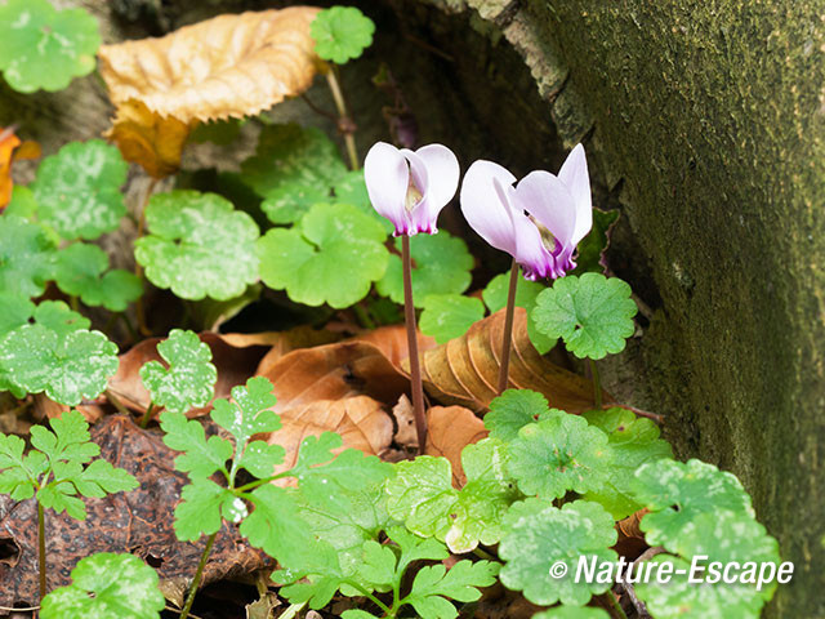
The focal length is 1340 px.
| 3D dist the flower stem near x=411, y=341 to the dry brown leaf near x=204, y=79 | 12.1 centimetres |
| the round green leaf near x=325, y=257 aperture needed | 2.6 centimetres |
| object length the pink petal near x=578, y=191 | 1.9 centimetres |
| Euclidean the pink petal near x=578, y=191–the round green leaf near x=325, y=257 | 9.7 centimetres |
